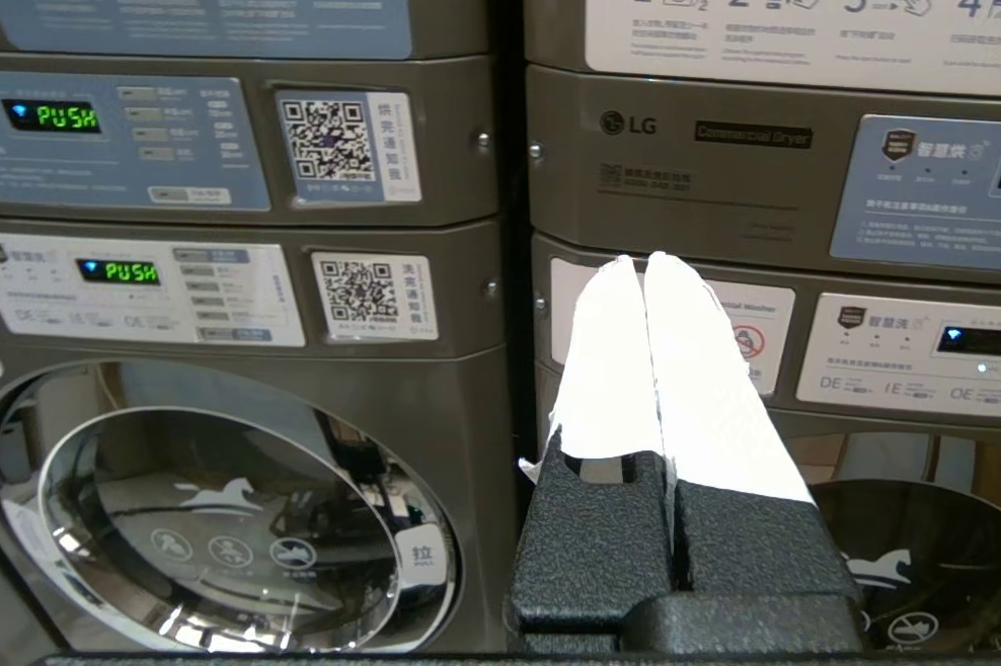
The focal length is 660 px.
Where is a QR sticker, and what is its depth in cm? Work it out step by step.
Location: (375, 287)
Edge pixels: (322, 297), (433, 295)
Apparent span = sqrt((433 - 322)^2 + (297 - 295)^2) = 111 px
Real span ≈ 9.8 cm
Depth = focal length * real span / apparent span = 660 * 9.8 / 111 = 58.3 cm
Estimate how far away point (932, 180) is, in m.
0.436
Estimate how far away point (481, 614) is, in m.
0.820
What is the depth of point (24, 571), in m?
0.836
